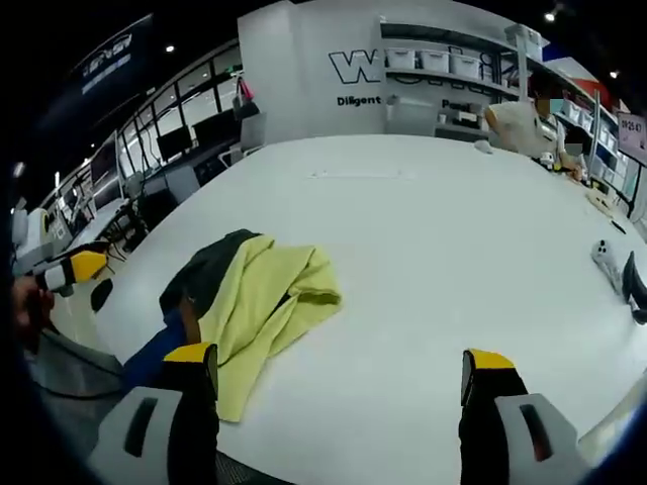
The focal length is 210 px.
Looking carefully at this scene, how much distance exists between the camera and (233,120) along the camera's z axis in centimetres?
255.8

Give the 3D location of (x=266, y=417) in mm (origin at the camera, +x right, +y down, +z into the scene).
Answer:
(-63, 151, 145)

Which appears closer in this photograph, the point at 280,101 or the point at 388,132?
the point at 388,132

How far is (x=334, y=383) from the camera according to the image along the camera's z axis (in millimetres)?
170

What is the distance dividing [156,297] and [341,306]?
0.325 metres

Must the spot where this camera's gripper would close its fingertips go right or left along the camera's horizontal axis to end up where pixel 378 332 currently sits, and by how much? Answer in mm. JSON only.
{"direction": "right", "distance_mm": 33}

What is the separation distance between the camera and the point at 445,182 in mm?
457

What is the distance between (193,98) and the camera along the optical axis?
2597mm

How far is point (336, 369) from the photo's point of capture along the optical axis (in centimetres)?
18.1

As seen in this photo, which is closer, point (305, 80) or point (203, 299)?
point (203, 299)

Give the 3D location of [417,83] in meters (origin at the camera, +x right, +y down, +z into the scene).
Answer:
(0.970, -2.008, 1.799)

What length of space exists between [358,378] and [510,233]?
35.0cm

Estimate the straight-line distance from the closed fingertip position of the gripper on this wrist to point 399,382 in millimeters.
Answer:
86

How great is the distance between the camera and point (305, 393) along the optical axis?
16.4cm

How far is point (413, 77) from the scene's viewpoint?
1.755 metres

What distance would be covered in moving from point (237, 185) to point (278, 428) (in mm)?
652

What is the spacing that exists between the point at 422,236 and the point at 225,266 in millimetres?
284

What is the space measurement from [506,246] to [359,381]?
308 millimetres

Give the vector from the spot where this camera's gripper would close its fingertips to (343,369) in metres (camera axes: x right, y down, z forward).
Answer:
(-0.004, 0.054, 0.052)

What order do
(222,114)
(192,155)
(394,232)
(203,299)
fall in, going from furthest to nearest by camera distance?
(222,114)
(192,155)
(394,232)
(203,299)

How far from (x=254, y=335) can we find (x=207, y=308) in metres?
0.067

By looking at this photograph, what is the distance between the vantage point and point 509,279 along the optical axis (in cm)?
22.2

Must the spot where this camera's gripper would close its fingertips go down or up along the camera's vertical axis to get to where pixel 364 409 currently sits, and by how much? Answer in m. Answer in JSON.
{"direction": "down", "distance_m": 0.081}

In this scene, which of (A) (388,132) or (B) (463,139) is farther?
(B) (463,139)

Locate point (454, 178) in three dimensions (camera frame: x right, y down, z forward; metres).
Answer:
(0.312, -0.195, 0.472)

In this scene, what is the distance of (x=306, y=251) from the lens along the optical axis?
10.20 inches

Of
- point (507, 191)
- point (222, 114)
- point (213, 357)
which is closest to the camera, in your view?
point (213, 357)
